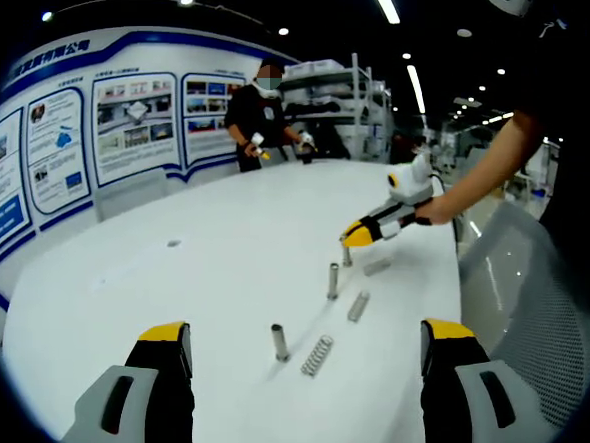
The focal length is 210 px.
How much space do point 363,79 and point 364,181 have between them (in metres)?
2.11

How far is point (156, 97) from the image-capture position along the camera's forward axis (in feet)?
5.03

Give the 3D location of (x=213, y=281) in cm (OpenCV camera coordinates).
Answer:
(-14.1, 10.3, 33.7)

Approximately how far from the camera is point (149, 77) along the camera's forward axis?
1.37 metres

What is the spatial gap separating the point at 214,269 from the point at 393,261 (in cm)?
33.7

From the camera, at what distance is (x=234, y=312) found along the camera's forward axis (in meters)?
0.27

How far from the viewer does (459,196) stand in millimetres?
273

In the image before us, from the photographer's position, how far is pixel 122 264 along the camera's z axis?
374 mm

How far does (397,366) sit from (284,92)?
357.0 cm

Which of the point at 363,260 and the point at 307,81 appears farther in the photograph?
the point at 307,81

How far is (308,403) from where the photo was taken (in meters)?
0.15

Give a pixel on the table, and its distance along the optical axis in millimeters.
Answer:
(267, 215), 610 millimeters

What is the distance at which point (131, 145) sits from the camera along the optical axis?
1.48m

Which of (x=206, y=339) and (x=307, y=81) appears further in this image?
(x=307, y=81)

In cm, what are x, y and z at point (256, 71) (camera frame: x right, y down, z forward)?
(-57.4, -215.9, 246.4)

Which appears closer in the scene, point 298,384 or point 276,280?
point 298,384

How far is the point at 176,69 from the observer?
5.176ft

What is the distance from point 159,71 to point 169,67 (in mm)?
129

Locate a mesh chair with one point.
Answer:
[537, 311]
